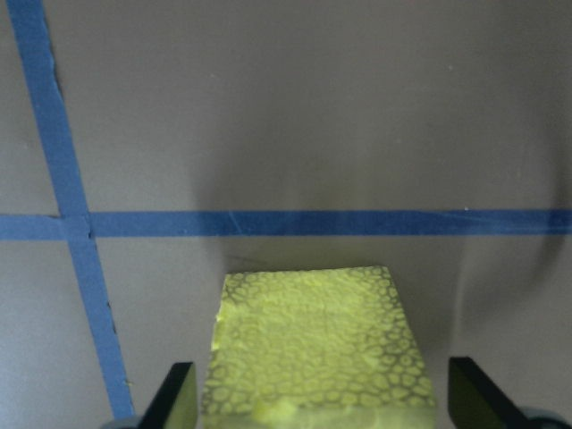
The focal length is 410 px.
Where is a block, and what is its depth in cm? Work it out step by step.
Location: (317, 349)
Endpoints: (211, 347), (417, 347)
Size in the image = 417 − 211 = 206 px
True size ≈ 5.9 cm
Distance = focal length × true size / size in the image = 410 × 5.9 / 206 = 11.7 cm
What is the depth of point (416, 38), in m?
0.119
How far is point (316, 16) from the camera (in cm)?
11.7
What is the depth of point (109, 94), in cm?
12.7
